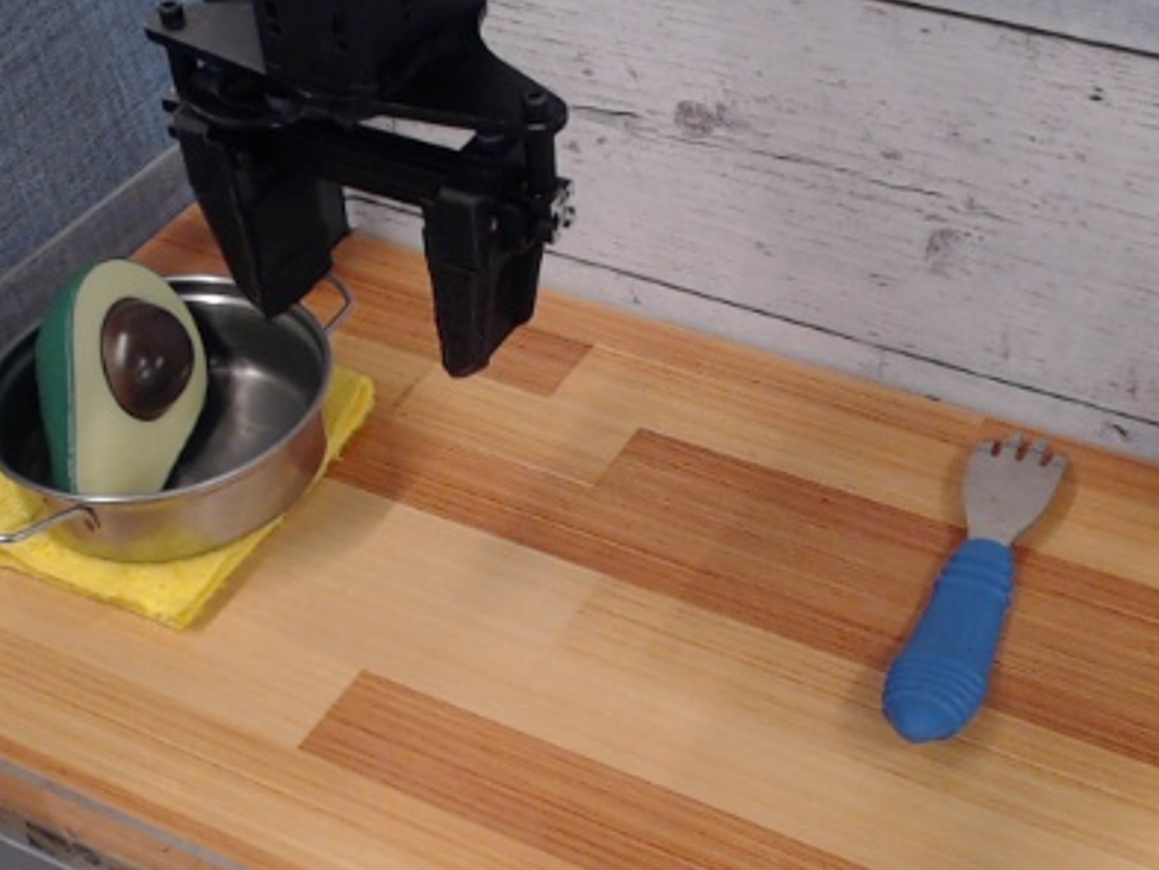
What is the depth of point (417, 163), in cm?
38.1
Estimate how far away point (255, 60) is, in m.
0.378
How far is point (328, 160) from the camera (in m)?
0.390
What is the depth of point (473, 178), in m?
0.369
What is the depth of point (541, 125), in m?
0.355
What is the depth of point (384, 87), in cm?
36.5
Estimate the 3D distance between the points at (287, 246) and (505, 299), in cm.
5.6
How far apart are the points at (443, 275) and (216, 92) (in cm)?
6.6
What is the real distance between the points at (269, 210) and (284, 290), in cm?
2.2
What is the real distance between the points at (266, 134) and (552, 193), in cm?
7.0
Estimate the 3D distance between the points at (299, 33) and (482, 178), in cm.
4.6
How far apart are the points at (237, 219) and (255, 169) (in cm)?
1.2
